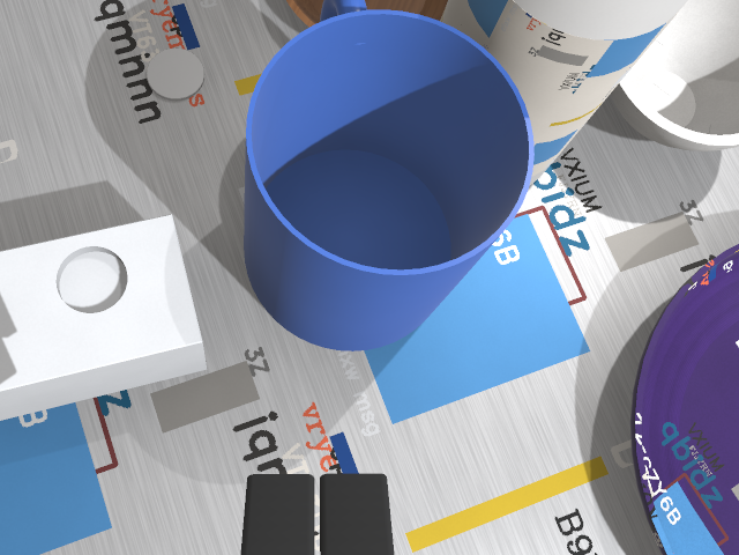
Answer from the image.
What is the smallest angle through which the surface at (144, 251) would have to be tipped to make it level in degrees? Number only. 0
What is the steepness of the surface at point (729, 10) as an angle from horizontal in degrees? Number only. 70
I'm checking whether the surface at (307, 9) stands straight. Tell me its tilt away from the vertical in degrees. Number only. 46
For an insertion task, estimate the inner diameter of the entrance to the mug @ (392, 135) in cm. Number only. 8
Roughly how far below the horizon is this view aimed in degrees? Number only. 71
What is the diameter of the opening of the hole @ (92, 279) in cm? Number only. 2
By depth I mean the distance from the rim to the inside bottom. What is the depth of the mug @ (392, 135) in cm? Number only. 10
